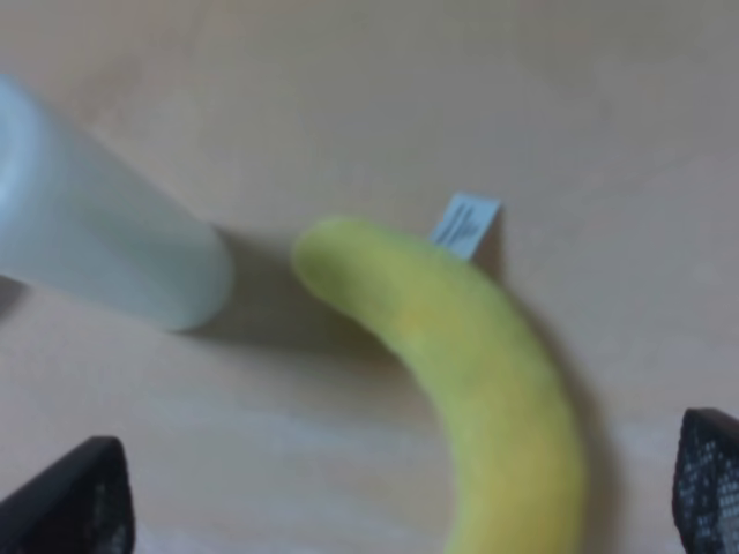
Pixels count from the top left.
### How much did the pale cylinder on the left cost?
I can't tell its price from the photo.

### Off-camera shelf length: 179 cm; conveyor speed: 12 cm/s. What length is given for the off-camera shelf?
179 cm

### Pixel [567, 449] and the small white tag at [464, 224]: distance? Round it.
4 inches

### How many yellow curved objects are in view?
There is one yellow curved object.

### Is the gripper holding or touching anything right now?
No, nothing.

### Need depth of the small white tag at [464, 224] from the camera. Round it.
12 inches

